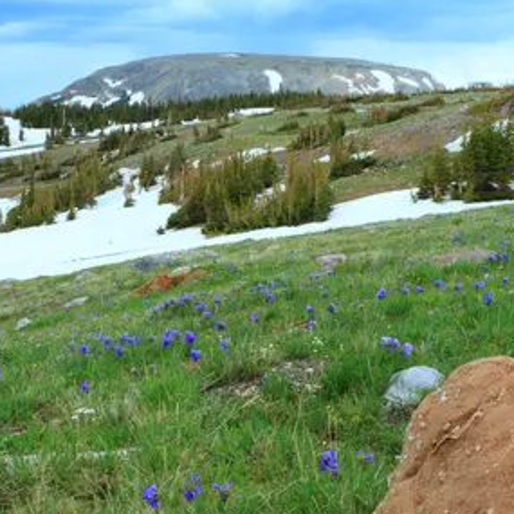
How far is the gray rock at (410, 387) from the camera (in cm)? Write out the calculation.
Edges: (385, 406), (432, 367)
Real size ≈ 38.7 cm
Size in pixels = √((432 - 385)² + (406 - 367)²) = 61 px
Focal length ≈ 690 px
Depth = focal length × real size / size in pixels = 690 × 38.7 / 61 = 437.8 cm
